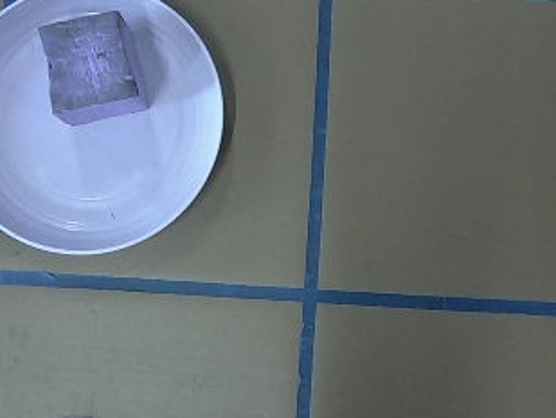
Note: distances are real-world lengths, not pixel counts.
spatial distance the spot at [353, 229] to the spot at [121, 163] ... 18.0 cm.
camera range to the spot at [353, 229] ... 62.2 cm.
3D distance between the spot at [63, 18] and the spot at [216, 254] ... 21.1 cm.
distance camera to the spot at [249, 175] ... 62.4 cm.
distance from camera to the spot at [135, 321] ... 61.9 cm.
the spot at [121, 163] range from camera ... 62.0 cm.
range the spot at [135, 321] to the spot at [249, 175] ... 13.5 cm.
